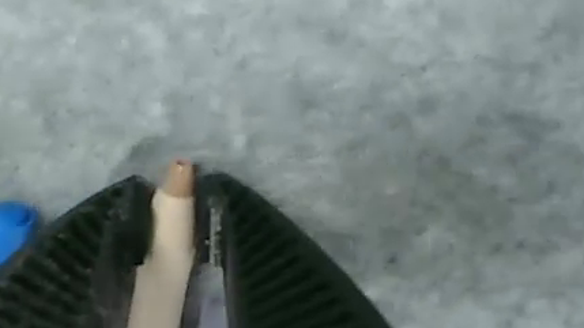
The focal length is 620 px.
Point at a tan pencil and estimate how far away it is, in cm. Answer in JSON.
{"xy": [165, 272], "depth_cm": 11.5}
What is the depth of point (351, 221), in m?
0.12
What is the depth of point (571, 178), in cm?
11.5
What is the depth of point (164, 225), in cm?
11.4
